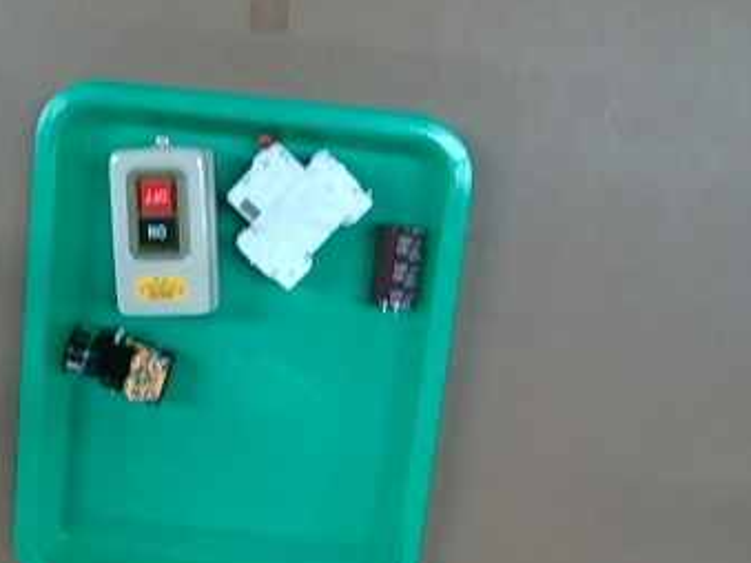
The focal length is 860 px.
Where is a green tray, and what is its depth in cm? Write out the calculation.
Location: (224, 513)
Edge pixels: (24, 333), (446, 380)
Span in pixels = √((446 − 24)² + (380 − 333)²) = 425 px
Real span ≈ 26.3 cm
Depth = focal length × real span / span in pixels = 860 × 26.3 / 425 = 53.2 cm
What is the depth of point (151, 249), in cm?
49.8
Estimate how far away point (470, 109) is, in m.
0.520
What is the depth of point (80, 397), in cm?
57.0
